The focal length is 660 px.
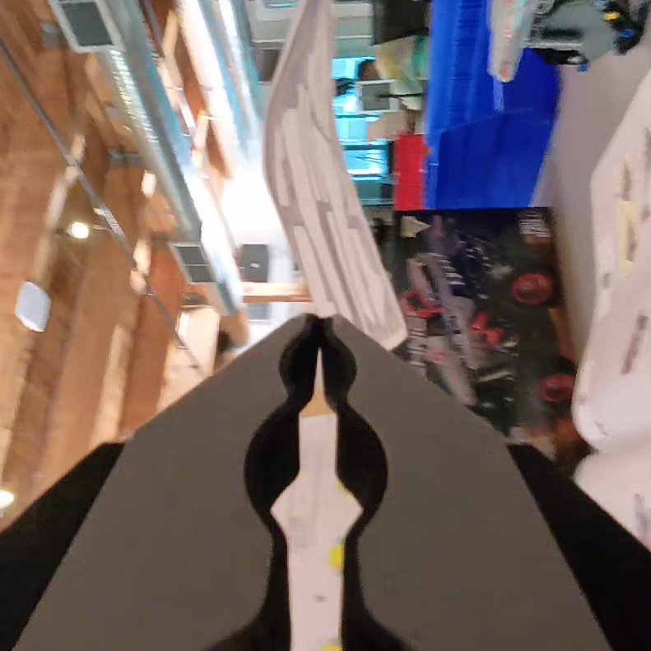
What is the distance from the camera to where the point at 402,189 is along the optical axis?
2451 millimetres

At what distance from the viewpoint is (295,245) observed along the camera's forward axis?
161mm

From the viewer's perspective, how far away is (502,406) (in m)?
0.477

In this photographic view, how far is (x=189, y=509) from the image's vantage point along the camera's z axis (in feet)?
0.273

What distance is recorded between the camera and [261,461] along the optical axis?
0.317 feet
